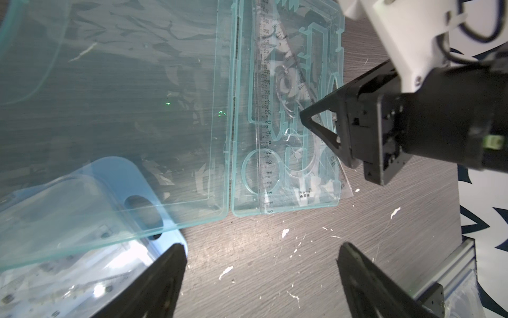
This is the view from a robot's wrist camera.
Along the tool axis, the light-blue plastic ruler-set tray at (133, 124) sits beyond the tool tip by 3.1 inches.
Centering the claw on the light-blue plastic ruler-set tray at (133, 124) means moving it 4.0 inches to the left and 1.7 inches up.
